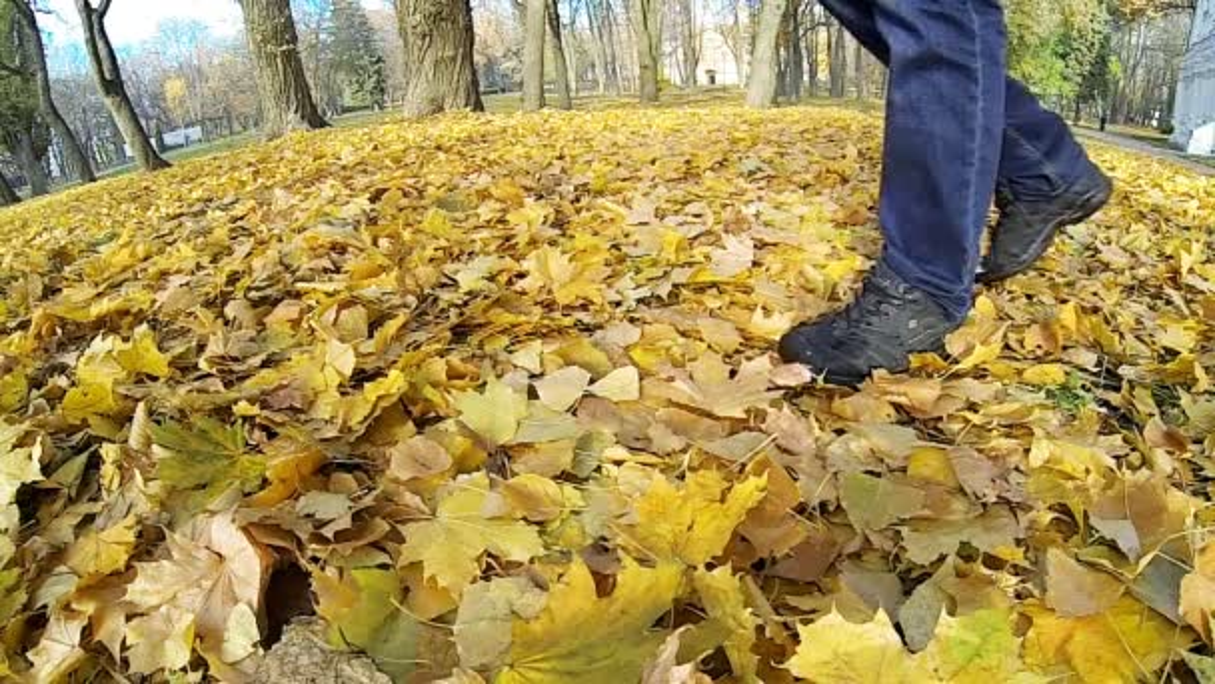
how far away is the yellow maple leaf at (466, 537) from the boot sole at (1054, 233)
Tell me briefly. -> Just about 4.0 ft.
how far away is the spot at pixel (218, 365) from the spot at pixel (854, 355)
Tell me briefly. -> Just about 3.0 ft.
What depth would a depth sensor at the camera report for the boot sole at (1054, 233)? Tell me briefly. -> Roughly 5.7 ft.
Camera distance of the yellow maple leaf at (466, 537)? Tell me briefly. -> 3.5 ft or so.
Depth reading at the spot at pixel (292, 555)? Tell me briefly. -> 3.5 ft from the camera.
Give me the range from the camera to the spot at pixel (854, 355). Tell me briefly. -> Somewhere near 4.7 ft.
The spot at pixel (282, 545) is how far from the camera? Tell me briefly. -> Roughly 3.5 ft from the viewpoint.
what is distance of the spot at pixel (218, 365) to the camera
Tell me briefly. -> 4.8 ft from the camera.
